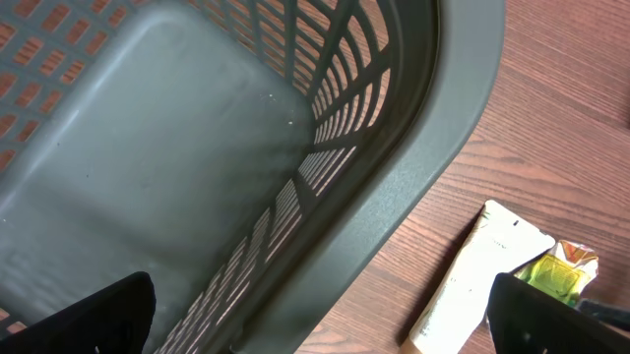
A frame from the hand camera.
Which is the far one, the spot at pixel (381, 205) or the white tube located at (472, 275)? the white tube located at (472, 275)
What depth would a depth sensor at the camera report for the spot at pixel (283, 148) in cm? No need to be exact. around 37 centimeters
How far is the spot at pixel (43, 187) from me, looking through this camera in cm? No need to be exact. around 36 centimeters
Depth estimate for the tea packet located at (565, 275), please. (in cm) No need to be exact. around 36 centimeters
does the camera sit more than 20 centimeters from the spot at pixel (290, 171)
Yes or no? yes
